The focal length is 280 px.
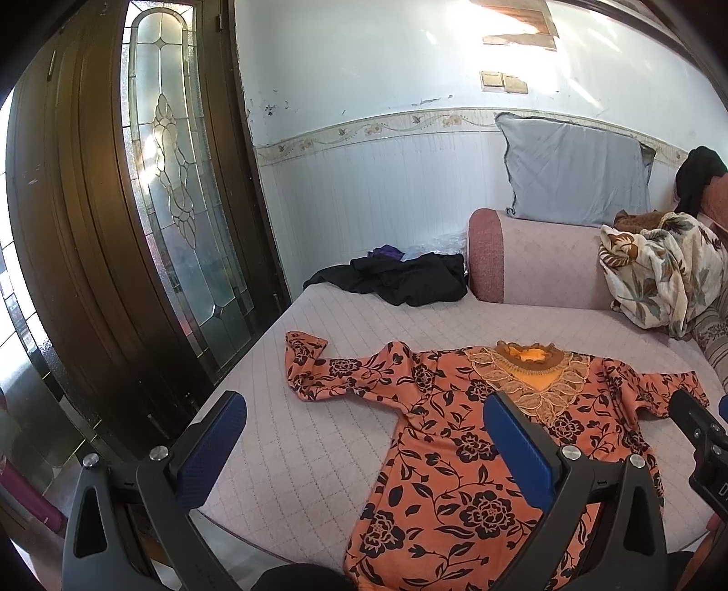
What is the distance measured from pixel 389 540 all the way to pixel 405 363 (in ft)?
1.072

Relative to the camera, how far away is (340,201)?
1.143 meters

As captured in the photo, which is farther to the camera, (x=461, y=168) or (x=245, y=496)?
(x=461, y=168)

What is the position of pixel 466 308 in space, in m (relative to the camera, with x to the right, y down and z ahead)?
(0.285, -0.009, 0.736)

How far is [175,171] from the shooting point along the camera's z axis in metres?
0.761

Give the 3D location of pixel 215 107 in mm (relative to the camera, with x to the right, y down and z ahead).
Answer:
(-612, -850, 816)

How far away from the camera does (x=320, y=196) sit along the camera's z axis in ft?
3.813

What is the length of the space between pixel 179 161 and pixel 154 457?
1.102m

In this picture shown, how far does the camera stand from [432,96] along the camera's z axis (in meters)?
0.771

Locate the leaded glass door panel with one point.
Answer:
[181, 191]

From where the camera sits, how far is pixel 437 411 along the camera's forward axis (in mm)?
445

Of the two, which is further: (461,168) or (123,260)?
(461,168)

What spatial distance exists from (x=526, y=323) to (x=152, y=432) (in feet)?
4.003

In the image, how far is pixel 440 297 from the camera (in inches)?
30.67

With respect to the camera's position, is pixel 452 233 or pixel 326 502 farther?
pixel 452 233

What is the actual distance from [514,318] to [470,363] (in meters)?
0.241

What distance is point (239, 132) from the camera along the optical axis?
96.7 cm

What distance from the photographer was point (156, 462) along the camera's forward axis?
0.063 meters
